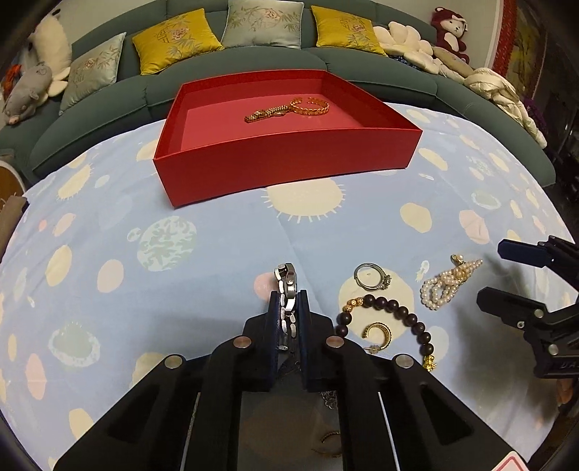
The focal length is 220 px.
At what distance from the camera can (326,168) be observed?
185mm

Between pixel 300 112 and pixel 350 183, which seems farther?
pixel 300 112

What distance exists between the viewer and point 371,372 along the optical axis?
2.41 inches

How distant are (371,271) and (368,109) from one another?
0.715 ft

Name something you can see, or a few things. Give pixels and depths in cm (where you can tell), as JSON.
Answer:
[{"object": "table", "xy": [145, 254], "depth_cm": 14.2}, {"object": "gold watch", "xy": [265, 113], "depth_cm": 26.0}, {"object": "silver watch", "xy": [287, 289], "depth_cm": 11.9}, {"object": "gold bangle", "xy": [311, 106]}, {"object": "gold hoop earring", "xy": [379, 331]}]

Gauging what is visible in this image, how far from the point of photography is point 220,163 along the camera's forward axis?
0.486 feet

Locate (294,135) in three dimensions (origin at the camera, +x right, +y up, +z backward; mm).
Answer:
(3, 77, -148)

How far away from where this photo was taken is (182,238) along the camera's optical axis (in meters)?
0.152

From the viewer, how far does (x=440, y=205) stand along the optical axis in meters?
0.186

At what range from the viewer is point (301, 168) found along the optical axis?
0.580ft

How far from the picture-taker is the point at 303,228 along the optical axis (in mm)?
160

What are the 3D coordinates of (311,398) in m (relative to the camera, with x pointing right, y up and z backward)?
(0.011, -0.081, -0.098)

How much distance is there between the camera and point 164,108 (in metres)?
0.604

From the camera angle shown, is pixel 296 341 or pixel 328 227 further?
pixel 328 227

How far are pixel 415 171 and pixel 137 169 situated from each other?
1.026 feet

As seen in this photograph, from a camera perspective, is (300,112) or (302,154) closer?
(302,154)

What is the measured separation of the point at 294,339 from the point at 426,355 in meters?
0.084

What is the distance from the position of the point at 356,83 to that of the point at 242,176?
2.910 ft
